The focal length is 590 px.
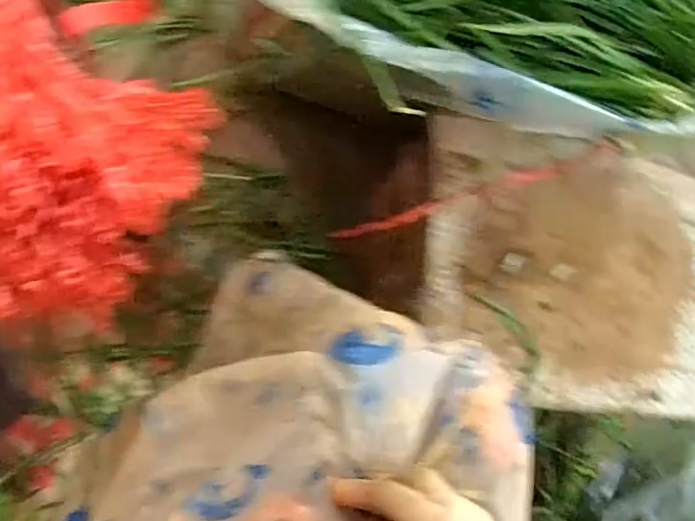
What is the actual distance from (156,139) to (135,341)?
495 millimetres

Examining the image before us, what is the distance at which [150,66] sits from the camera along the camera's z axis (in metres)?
0.855

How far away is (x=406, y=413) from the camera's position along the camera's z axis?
1.287 feet

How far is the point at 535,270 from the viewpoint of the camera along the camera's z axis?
63.7 centimetres

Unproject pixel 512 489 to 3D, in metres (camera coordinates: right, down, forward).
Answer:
(0.135, 0.169, 0.420)

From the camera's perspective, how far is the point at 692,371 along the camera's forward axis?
2.213 ft

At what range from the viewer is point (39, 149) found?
35.7cm

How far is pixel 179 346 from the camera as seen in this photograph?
32.60 inches

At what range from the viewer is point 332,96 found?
900 millimetres

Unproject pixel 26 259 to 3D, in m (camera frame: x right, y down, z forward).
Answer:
(-0.235, -0.007, 0.391)

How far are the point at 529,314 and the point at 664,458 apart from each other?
20.54 inches

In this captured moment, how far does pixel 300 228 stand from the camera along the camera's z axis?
2.837ft

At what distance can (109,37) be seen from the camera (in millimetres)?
914

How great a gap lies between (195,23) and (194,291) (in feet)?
1.499

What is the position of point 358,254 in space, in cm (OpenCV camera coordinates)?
(1.5, -0.9, 84.3)
